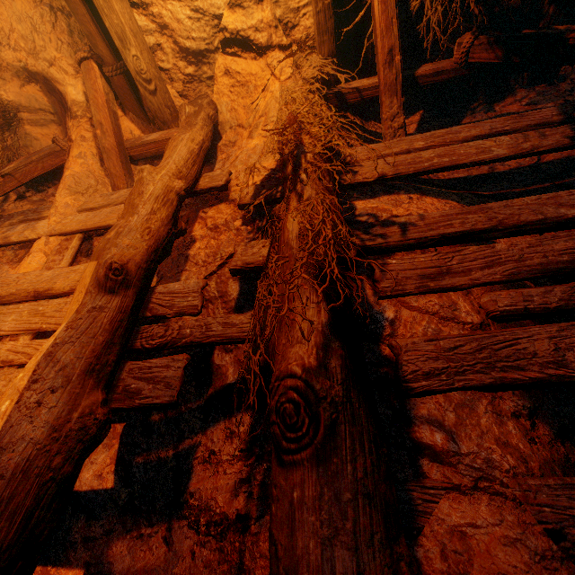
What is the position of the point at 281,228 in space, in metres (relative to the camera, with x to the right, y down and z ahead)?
(-0.03, -0.29, 1.40)

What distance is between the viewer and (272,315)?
93 centimetres

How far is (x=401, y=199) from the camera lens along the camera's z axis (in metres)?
2.05

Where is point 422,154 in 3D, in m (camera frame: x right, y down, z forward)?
(0.99, -0.97, 2.11)

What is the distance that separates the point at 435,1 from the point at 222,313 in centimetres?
303

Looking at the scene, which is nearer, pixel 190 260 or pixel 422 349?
pixel 422 349

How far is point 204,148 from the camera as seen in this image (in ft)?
8.65

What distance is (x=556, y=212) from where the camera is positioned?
4.96ft

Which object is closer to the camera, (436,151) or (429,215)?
(429,215)

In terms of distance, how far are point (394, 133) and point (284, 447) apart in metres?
2.56

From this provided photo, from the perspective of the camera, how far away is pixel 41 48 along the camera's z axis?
8.86 ft

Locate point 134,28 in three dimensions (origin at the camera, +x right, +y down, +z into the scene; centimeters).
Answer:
(-133, -226, 250)

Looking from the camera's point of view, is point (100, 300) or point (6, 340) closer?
point (100, 300)

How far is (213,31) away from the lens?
9.12 ft

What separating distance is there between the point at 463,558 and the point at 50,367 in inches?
61.1

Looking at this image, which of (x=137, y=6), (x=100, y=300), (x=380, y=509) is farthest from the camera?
(x=137, y=6)

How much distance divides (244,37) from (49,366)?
321cm

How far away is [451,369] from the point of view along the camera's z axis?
3.76ft

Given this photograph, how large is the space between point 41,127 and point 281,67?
8.79 ft

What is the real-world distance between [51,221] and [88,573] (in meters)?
2.56

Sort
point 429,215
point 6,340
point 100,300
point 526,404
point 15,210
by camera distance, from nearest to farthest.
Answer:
point 526,404 → point 100,300 → point 429,215 → point 6,340 → point 15,210

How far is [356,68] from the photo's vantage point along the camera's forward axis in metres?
2.71

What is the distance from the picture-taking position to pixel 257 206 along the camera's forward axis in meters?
2.23
